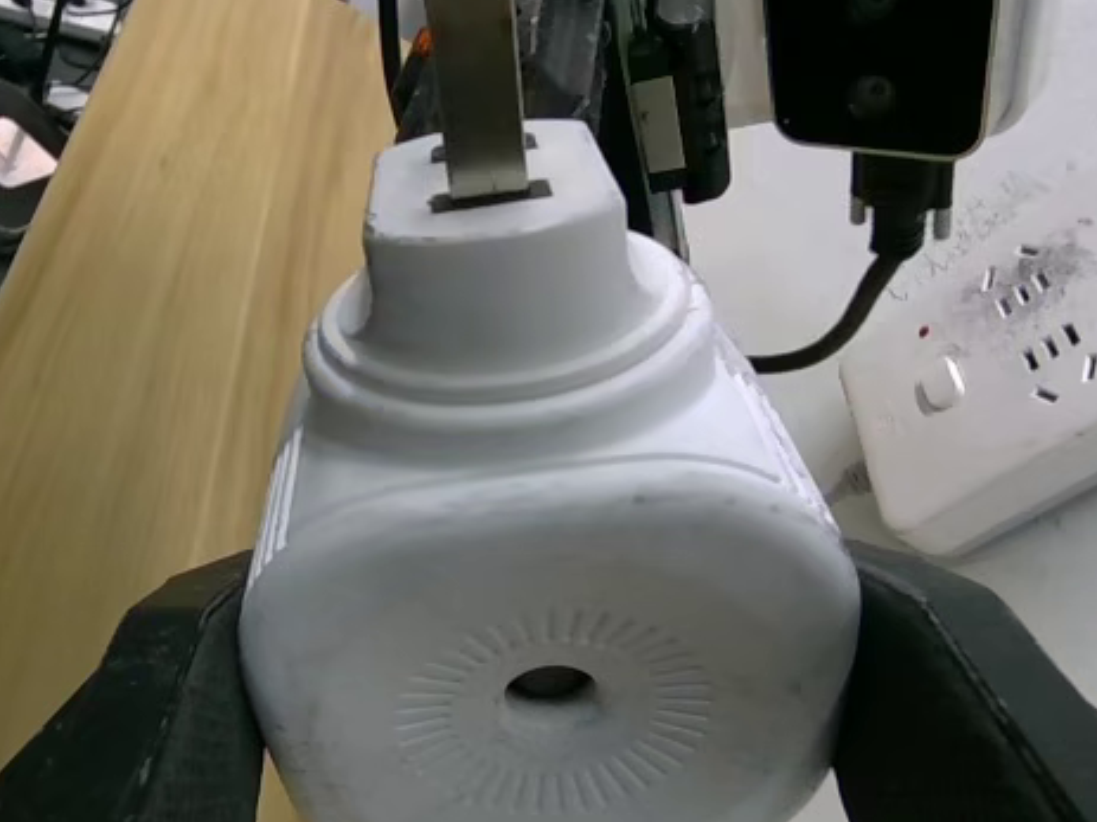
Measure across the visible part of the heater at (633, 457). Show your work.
Real size ≈ 4.6 cm
Edge pixels: (304, 380), (823, 503)
Apparent size = √((823 − 304)² + (503 − 380)²) = 533 px
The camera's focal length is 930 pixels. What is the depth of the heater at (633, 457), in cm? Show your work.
Depth = focal length × real size ÷ apparent size = 930 × 4.6 ÷ 533 = 8.0 cm
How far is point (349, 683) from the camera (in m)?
0.081
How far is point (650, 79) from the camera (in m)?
0.165
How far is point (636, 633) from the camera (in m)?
0.082
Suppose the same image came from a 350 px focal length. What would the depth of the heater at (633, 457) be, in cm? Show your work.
Depth = focal length × real size ÷ apparent size = 350 × 4.6 ÷ 533 = 3.0 cm
